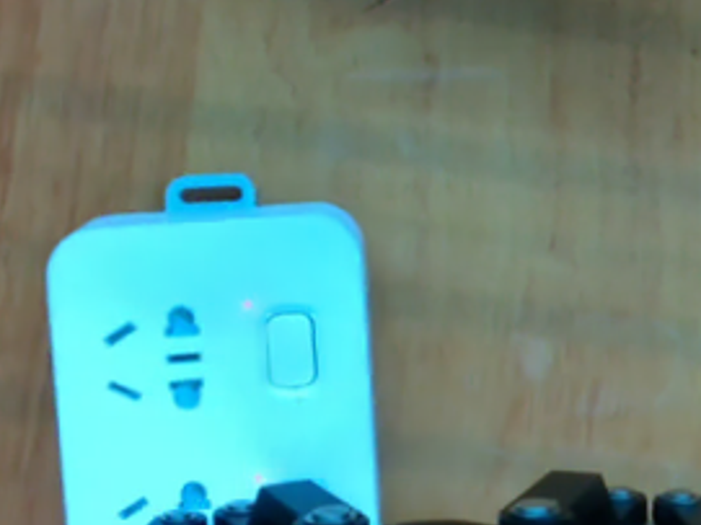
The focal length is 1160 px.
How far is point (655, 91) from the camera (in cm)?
30.8
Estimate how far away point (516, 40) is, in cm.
30.5
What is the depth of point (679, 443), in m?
0.318
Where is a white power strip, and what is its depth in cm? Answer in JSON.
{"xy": [205, 293], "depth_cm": 27.6}
